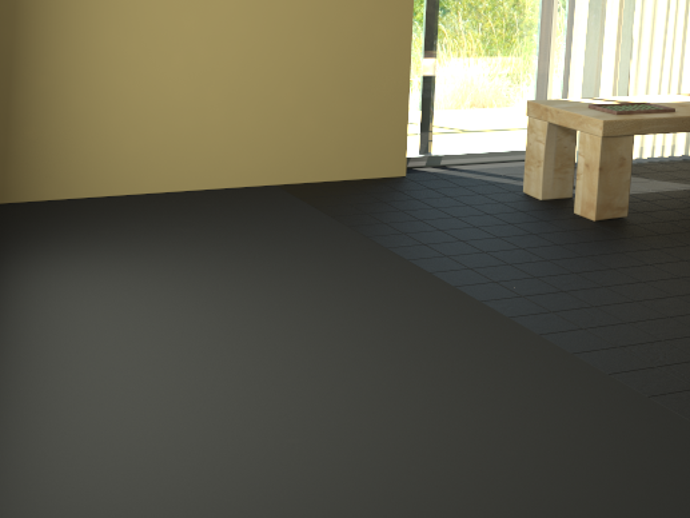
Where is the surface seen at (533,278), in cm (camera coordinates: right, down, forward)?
(61, 6, 389)

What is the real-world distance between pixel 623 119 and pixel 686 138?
1495 mm

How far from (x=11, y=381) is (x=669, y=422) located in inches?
61.9

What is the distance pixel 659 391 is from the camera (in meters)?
3.01

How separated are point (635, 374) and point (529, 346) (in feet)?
1.00

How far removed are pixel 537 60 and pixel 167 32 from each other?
6.30 ft

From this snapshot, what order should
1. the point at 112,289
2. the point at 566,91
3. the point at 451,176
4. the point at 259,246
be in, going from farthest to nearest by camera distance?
1. the point at 566,91
2. the point at 451,176
3. the point at 259,246
4. the point at 112,289

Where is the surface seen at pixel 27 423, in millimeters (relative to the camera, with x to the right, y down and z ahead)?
(-712, 367, 2676)

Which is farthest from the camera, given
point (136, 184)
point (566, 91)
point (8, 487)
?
point (566, 91)

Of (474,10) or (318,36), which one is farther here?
(474,10)

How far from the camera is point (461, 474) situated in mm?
2532

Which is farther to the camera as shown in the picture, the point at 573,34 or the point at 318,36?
the point at 573,34

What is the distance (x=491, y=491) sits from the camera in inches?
96.9

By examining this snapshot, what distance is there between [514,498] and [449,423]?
362 mm

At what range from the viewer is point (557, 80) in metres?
5.79

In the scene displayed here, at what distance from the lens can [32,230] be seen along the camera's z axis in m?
4.23

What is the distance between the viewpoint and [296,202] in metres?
4.79

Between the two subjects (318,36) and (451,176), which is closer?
(318,36)

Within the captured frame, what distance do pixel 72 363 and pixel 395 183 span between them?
7.92 ft

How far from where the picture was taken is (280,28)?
4.88 meters

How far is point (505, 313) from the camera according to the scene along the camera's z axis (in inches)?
140

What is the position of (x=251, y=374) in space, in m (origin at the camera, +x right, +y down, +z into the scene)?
(-0.24, 0.29, 3.01)

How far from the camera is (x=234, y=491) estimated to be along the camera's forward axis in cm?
242
